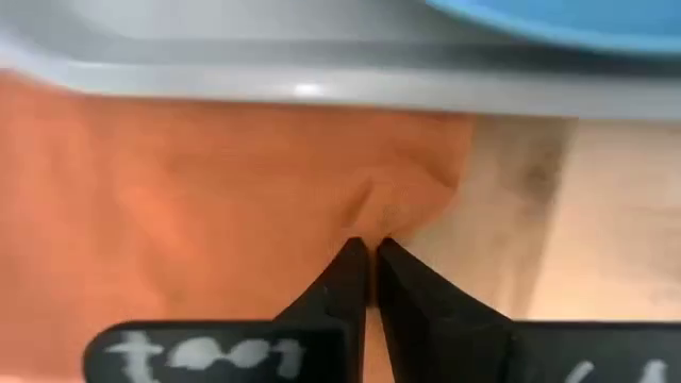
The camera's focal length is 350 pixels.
- Depth of the napkin at 213,192 from the viewer? Roughly is fine.
- 0.12 m
- So how far is the tray at 303,90 from the napkin at 213,192? Roughly is fine.
- 0.05 m
- Estimate the distance that separates pixel 185,295 and pixel 648,242. Roughly is fine.
- 0.16 m
- How much further away from here is pixel 96,265 than the tray at 303,90? Roughly is fine.
- 0.03 m
- Camera distance of pixel 53,238? Roughly is fine.
- 0.13 m
- please estimate depth for pixel 554,210
Roughly is fine.
- 0.11 m
